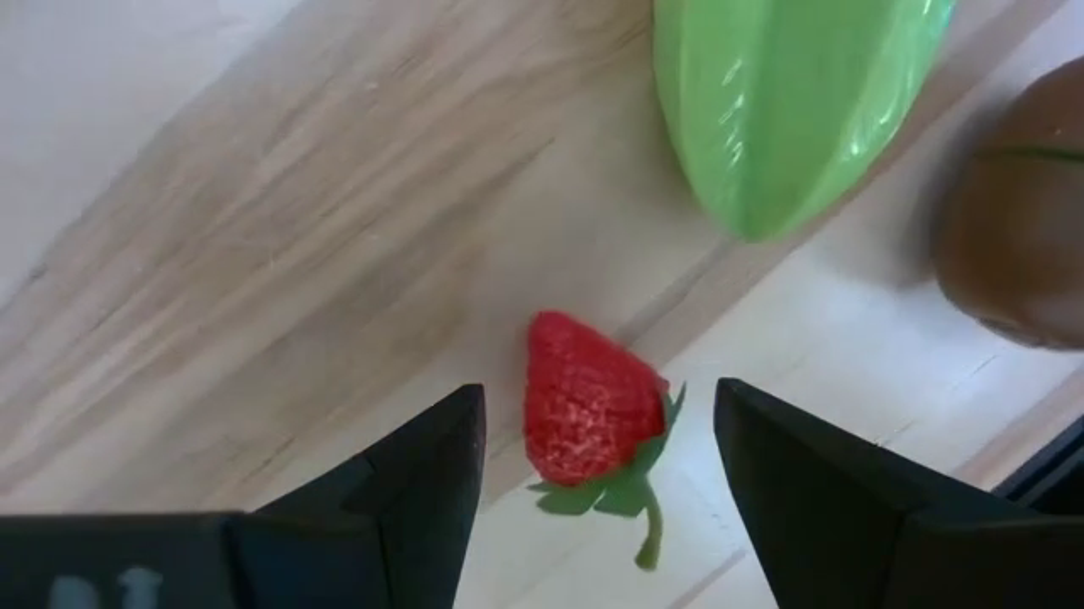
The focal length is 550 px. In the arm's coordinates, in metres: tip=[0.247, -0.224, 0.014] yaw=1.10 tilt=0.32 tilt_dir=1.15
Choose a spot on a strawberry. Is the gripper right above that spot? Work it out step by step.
Strawberry: at (590, 406)
Where the gripper would land: (598, 405)
Gap right in the image ≈ -0.003 m
Gap up in the image ≈ 0.002 m
Image right, in the arm's axes = (cos(yaw), sin(yaw)) = (cos(1.10), sin(1.10)) = (0.454, 0.891)
Image up, in the arm's axes = (-sin(yaw), cos(yaw)) = (-0.891, 0.454)
Move = gap right * image right + gap up * image up = -0.003 * (0.454, 0.891) + 0.002 * (-0.891, 0.454) = (-0.003, -0.002) m
Goal = tip + move = (0.247, -0.224) + (-0.003, -0.002) = (0.244, -0.226) m
Distance to move = sqrt((-0.003)^2 + (-0.002)^2) = 0.004 m
Lined up (within 0.02 m)? 0.004 < 0.02, so yes
